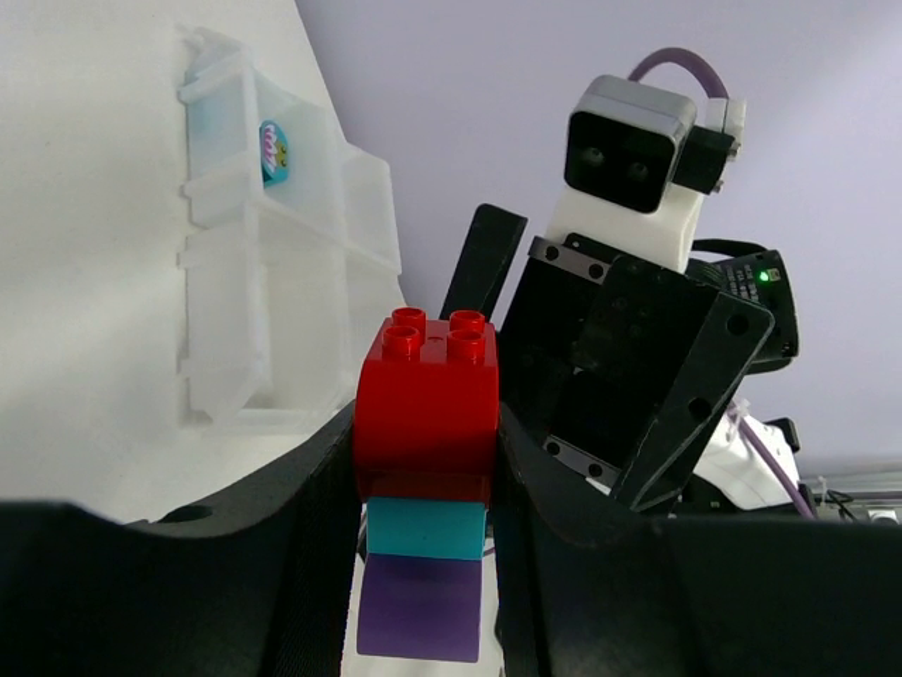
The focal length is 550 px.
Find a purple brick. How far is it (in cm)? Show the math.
Location: (420, 602)
Edges: (361, 603), (479, 612)
Size in the image = sqrt((479 - 361)**2 + (612 - 603)**2) = 118 px
Physical size ~ 2.9 cm
Distance = focal length * physical size / size in the image = 550 * 2.9 / 118 = 13.5 cm
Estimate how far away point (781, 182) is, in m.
0.658
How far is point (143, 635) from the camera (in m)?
0.046
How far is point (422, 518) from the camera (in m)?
0.129
